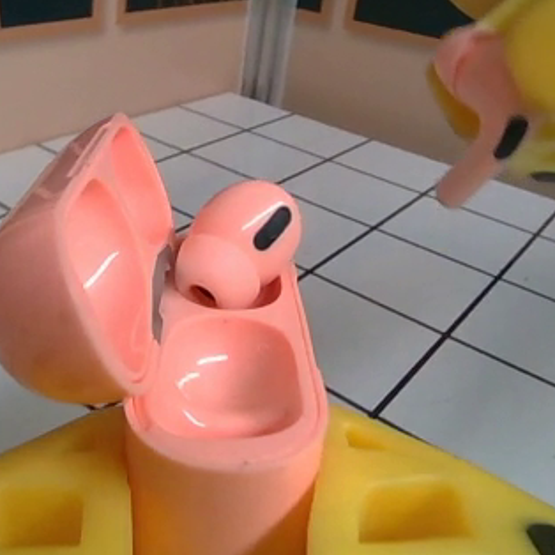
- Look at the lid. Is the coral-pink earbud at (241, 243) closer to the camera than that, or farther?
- farther
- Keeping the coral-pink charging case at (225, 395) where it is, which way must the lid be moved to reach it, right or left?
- right
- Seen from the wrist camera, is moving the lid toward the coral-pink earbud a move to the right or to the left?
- right
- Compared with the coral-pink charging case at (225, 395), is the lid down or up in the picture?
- up
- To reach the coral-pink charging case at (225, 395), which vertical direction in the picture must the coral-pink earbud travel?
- down
